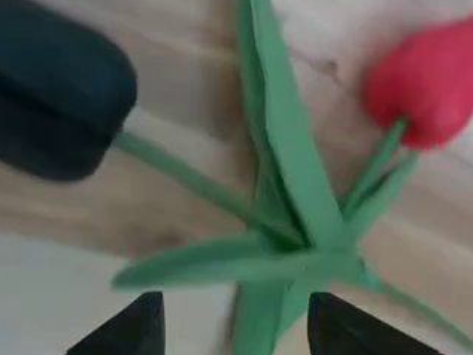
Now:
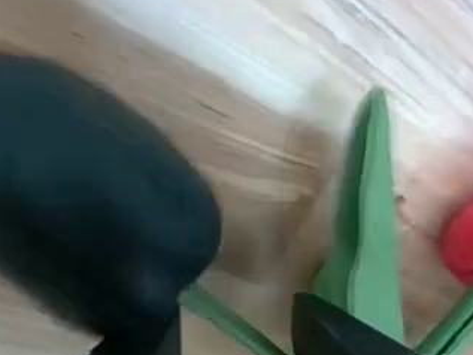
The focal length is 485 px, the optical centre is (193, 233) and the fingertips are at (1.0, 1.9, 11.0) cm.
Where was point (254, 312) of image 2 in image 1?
[201, 161]
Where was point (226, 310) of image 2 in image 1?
[176, 157]
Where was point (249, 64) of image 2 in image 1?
out of view
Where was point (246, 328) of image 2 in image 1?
[196, 173]
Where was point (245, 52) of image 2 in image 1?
out of view
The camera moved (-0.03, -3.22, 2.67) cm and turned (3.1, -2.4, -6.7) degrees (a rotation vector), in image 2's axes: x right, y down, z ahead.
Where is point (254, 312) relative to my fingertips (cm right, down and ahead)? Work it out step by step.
Same point in image 1: (201, 161)
Lens distortion: small
Corrected for the turn = (201, 161) rotated by (-3.1, 2.4, 6.7) degrees = (228, 190)
Parallax in y = 190 − 312 = -122 px
Pixels from centre = 190 − 233 = -43 px
Depth = (focal length × move down − pixels from centre × move ahead) ÷ parallax = (485 × (-3.22) − (-43) × 2.67) ÷ (-122) = (-1561.7 − (-114.81)) ÷ (-122) = -1446.89 ÷ (-122) = 11.9 cm
Right of the camera = (x − centre x) × depth ÷ focal length = (254 − 193) × 11.9 ÷ 485 = 1.5 cm
Down from the camera = (y − centre y) × depth ÷ focal length = (312 − 233) × 11.9 ÷ 485 = 1.9 cm
Offset = (right, down, depth) − fingertips = (1.5, 1.9, 11.9) − (1.0, 1.9, 11.0) = (0.5, 0.0, 0.9) cm
Between the fingers? maybe
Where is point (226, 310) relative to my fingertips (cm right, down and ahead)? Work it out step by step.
Same point in image 1: (176, 157)
Lens distortion: small
Corrected for the turn = (176, 157) rotated by (-3.1, 2.4, 6.7) degrees = (204, 183)
Parallax in y = 183 − 310 = -127 px
Pixels from centre = 183 − 233 = -50 px
Depth = (focal length × move down − pixels from centre × move ahead) ÷ parallax = (485 × (-3.22) − (-50) × 2.67) ÷ (-127) = (-1561.7 − (-133.5)) ÷ (-127) = -1428.2 ÷ (-127) = 11.2 cm
Right of the camera = (x − centre x) × depth ÷ focal length = (226 − 193) × 11.2 ÷ 485 = 0.8 cm
Down from the camera = (y − centre y) × depth ÷ focal length = (310 − 233) × 11.2 ÷ 485 = 1.8 cm
Offset = (right, down, depth) − fingertips = (0.8, 1.8, 11.2) − (1.0, 1.9, 11.0) = (-0.2, -0.1, 0.2) cm
Between the fingers? yes
